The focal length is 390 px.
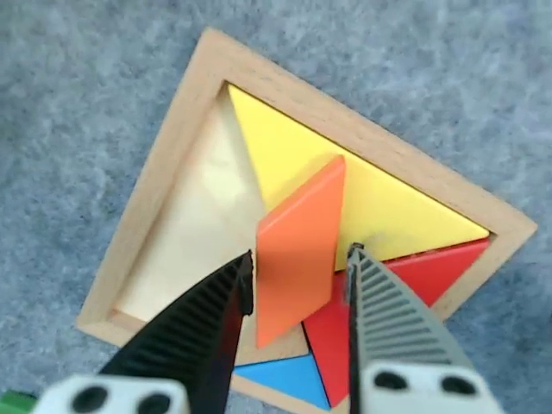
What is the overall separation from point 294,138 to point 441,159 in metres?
0.049

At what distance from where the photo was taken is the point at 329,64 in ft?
0.373

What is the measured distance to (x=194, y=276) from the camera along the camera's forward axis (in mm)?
147

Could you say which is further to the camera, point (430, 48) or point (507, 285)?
point (507, 285)

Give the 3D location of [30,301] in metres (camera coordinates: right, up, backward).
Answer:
(-0.098, -0.037, -0.155)

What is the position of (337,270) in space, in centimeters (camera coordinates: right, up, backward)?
(2.1, -2.1, -13.3)

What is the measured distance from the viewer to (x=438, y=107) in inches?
4.65

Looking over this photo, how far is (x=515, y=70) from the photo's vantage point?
0.370 feet

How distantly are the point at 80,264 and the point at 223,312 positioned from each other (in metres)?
0.076

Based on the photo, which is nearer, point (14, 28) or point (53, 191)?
point (14, 28)

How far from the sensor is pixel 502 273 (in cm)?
14.4

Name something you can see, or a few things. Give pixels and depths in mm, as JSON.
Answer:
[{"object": "blue triangle", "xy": [285, 379], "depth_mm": 159}, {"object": "red triangle", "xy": [431, 268], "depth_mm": 133}, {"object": "tray", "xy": [162, 172], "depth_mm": 122}, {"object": "yellow triangle", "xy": [285, 147], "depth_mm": 116}]

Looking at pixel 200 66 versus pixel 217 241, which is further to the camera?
pixel 217 241

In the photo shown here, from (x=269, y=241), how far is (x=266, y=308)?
2.6 centimetres

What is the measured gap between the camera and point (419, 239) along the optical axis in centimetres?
12.8

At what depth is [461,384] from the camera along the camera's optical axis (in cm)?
7.3

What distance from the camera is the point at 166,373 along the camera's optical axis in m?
0.081

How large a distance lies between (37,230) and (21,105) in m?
0.045
